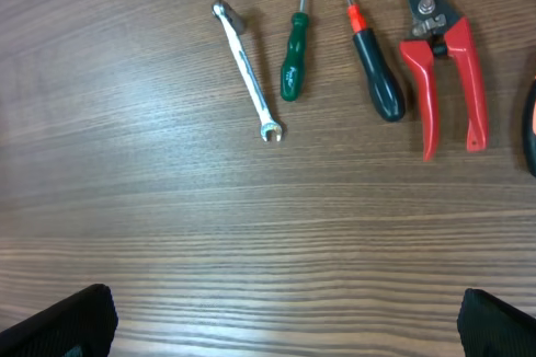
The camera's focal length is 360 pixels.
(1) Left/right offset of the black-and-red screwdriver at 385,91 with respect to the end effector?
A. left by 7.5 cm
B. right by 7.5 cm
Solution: B.
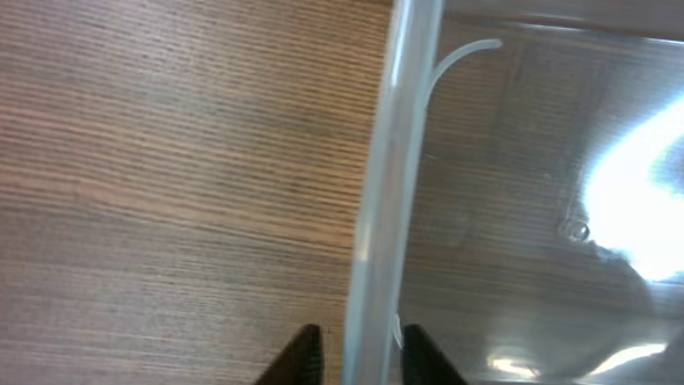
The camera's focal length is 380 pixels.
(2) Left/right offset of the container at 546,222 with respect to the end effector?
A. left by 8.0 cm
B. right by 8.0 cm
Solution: B.
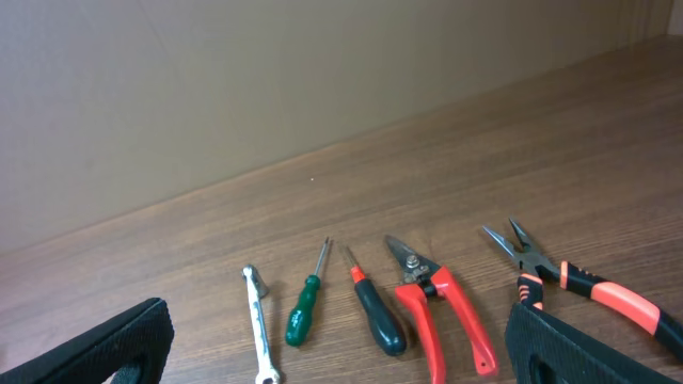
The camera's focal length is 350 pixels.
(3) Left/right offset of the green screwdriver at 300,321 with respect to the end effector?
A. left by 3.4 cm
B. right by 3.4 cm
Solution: A.
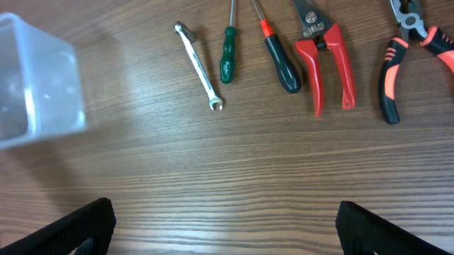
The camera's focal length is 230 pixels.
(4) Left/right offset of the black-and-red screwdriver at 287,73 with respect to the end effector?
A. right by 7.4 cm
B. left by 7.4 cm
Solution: A.
